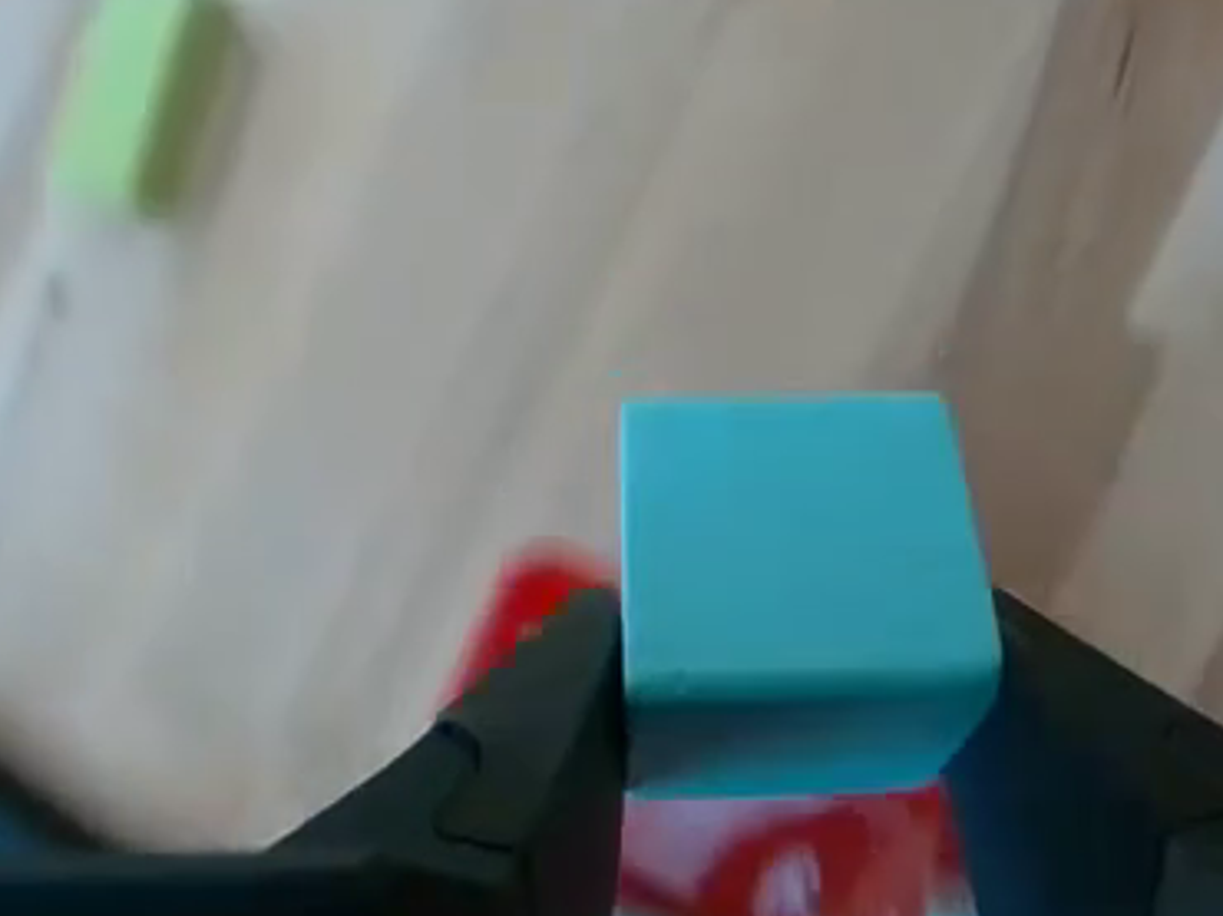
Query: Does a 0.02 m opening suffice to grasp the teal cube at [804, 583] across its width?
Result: nope
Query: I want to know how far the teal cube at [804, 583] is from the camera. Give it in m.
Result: around 0.089 m
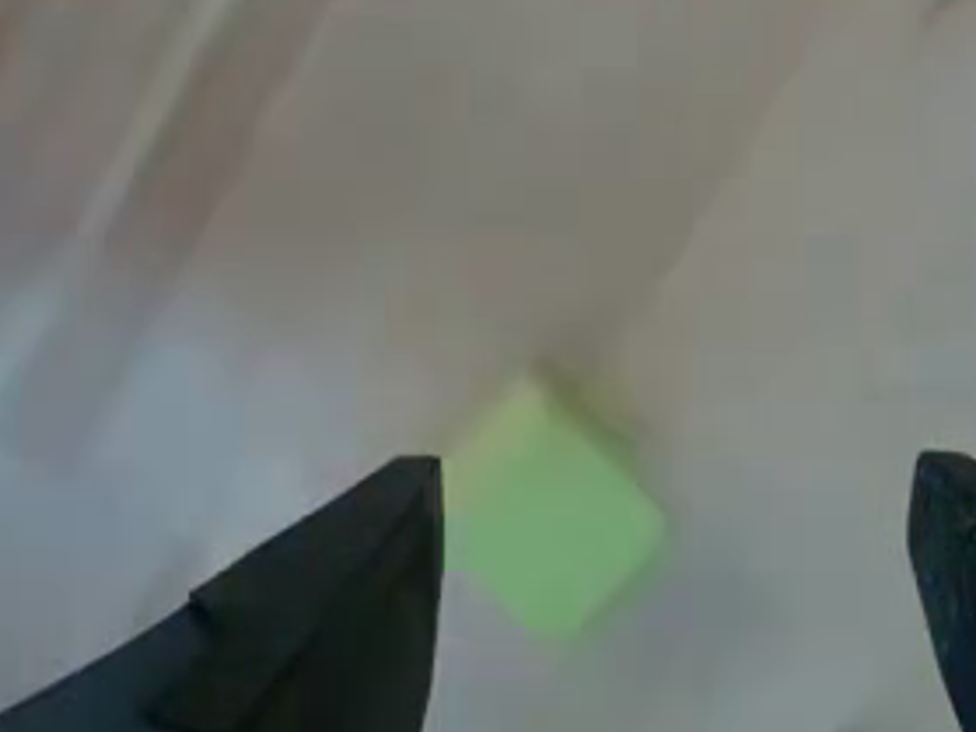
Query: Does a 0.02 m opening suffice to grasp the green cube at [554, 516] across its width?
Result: nope
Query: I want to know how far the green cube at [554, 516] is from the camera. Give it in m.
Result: around 0.218 m
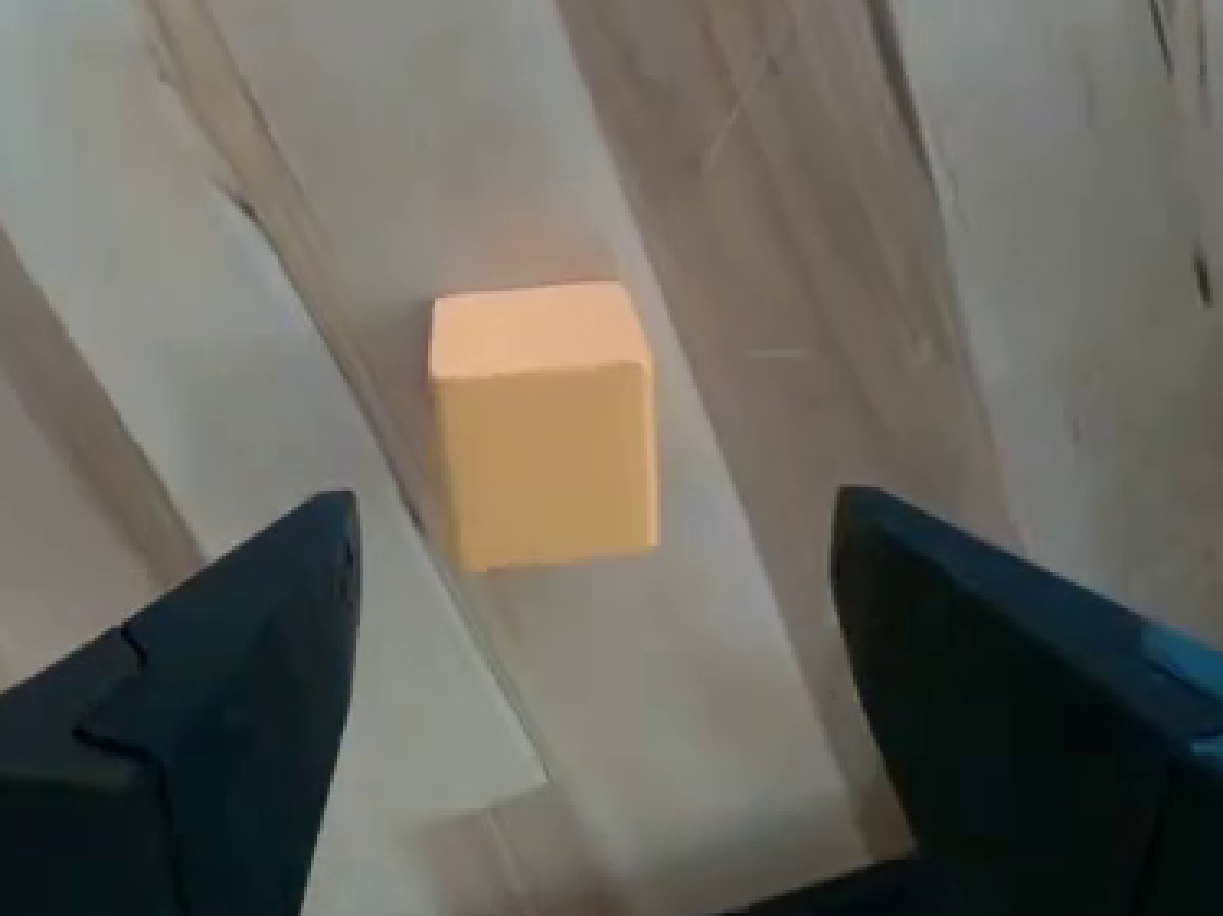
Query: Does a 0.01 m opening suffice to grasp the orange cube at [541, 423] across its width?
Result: nope
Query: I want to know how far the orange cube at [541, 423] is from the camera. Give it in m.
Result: around 0.140 m
